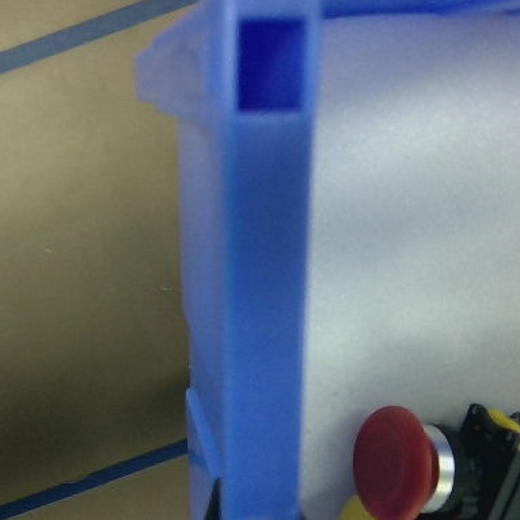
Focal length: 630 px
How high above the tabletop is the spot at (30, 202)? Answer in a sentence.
It's 0.0 in up.
